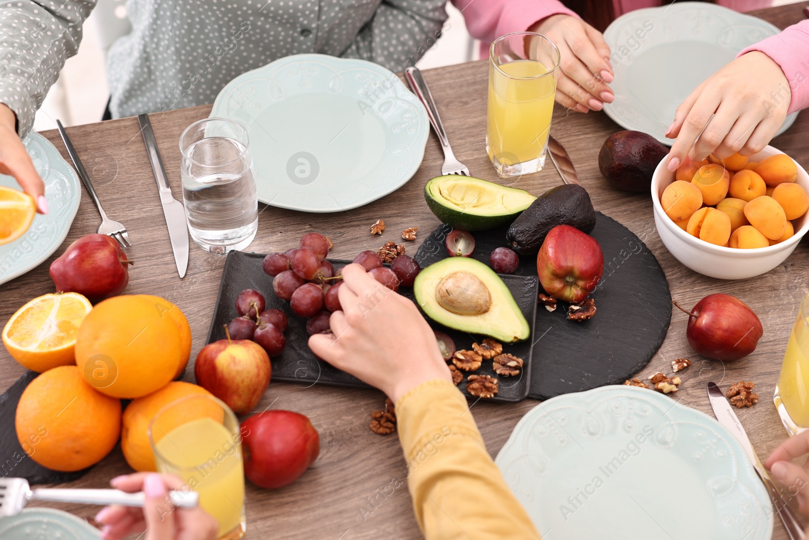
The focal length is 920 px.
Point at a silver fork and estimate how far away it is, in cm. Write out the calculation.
Pixel: (106, 222)
Edges: (56, 121), (124, 246)
Apparent size = √((124 - 56)² + (246 - 121)²) = 142 px
Real size ≈ 13.2 cm
Depth = focal length × real size / apparent size = 920 × 13.2 / 142 = 85.5 cm
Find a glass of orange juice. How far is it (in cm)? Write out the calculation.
Pixel: (520, 101)
Edges: (513, 175), (527, 32)
Apparent size = √((527 - 513)² + (175 - 32)²) = 144 px
Real size ≈ 14.4 cm
Depth = focal length × real size / apparent size = 920 × 14.4 / 144 = 92.0 cm
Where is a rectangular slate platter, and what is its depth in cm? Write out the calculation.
Pixel: (328, 375)
Edges: (214, 312), (530, 353)
Apparent size = √((530 - 214)² + (353 - 312)²) = 319 px
Real size ≈ 27.1 cm
Depth = focal length × real size / apparent size = 920 × 27.1 / 319 = 78.2 cm
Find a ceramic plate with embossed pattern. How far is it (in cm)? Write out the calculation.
Pixel: (327, 130)
Edges: (214, 109), (422, 150)
Apparent size = √((422 - 214)² + (150 - 109)²) = 212 px
Real size ≈ 22.0 cm
Depth = focal length × real size / apparent size = 920 × 22.0 / 212 = 95.5 cm
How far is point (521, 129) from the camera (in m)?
0.907
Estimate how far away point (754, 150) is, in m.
0.850
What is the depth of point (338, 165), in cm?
92.8
